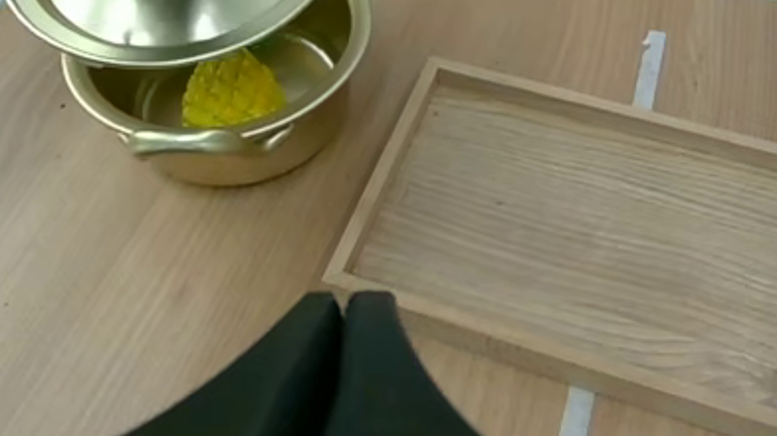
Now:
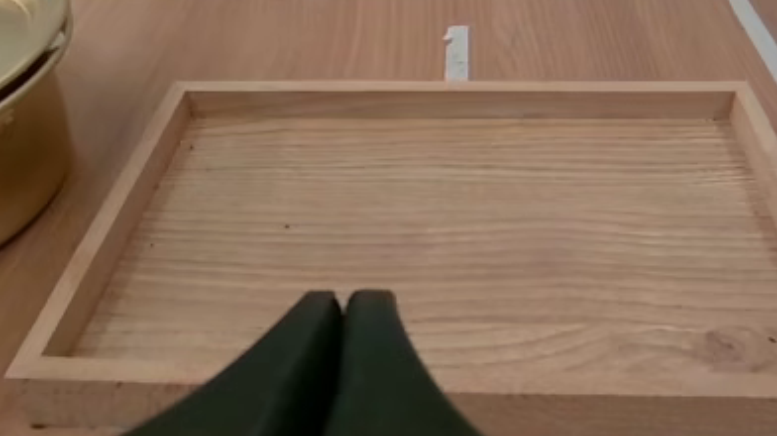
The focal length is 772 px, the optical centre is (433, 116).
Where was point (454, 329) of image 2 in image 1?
[601, 317]
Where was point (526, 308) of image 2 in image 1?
[654, 314]
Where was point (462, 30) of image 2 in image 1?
[660, 37]
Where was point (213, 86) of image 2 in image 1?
[458, 67]
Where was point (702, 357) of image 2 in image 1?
[766, 386]
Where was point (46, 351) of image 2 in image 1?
[345, 269]
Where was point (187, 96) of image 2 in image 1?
[438, 72]
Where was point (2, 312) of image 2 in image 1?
[304, 216]
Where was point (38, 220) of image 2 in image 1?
[325, 146]
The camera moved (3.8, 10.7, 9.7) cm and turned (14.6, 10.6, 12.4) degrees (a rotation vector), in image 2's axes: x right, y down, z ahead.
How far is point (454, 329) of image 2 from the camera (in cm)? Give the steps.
In image 1: (601, 317)
Lens distortion: small
Without the rotation = (601, 317) rotated by (-14.6, -10.6, -12.4) degrees = (529, 506)
Disparity in y = 506 - 329 = 177 px
Pixels from centre = 506 - 116 = 390 px
Depth = (focal length × move down - pixels from centre × move ahead) / disparity = (772 × 10.7 - 390 × 9.7) / 177 = (8260.4 - 3783) / 177 = 4477.4 / 177 = 25.3 cm
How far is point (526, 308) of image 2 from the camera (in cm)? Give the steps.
In image 1: (654, 314)
Lens distortion: small
Without the rotation = (654, 314) rotated by (-14.6, -10.6, -12.4) degrees = (580, 487)
Disparity in y = 487 - 308 = 179 px
Pixels from centre = 487 - 116 = 371 px
Depth = (focal length × move down - pixels from centre × move ahead) / disparity = (772 × 10.7 - 371 × 9.7) / 179 = (8260.4 - 3598.7) / 179 = 4661.7 / 179 = 26.0 cm
